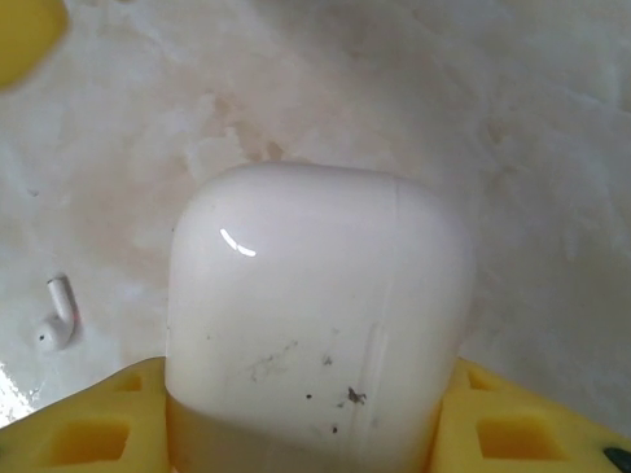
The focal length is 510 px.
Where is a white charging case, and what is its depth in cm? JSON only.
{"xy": [319, 284], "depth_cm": 6.5}
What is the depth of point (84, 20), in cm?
27.3
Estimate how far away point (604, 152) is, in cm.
26.9
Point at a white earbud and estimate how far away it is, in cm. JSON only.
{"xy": [55, 331], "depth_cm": 23.5}
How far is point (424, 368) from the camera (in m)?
0.067
